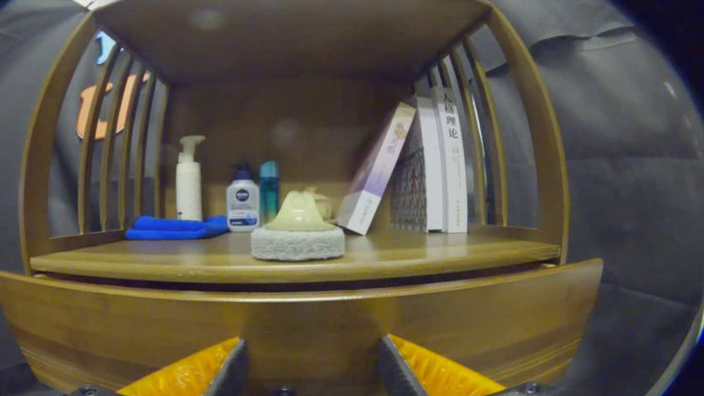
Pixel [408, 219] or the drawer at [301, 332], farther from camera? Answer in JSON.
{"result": "pixel [408, 219]"}
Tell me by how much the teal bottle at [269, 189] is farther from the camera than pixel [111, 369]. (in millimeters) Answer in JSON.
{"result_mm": 384}
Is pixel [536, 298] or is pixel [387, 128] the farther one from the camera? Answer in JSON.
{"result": "pixel [387, 128]"}
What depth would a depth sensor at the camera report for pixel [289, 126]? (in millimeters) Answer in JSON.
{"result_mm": 535}
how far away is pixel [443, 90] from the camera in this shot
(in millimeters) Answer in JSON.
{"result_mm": 420}
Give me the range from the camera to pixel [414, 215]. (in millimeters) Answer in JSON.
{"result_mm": 450}
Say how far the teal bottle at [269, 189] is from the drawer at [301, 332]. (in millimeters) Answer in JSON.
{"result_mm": 384}
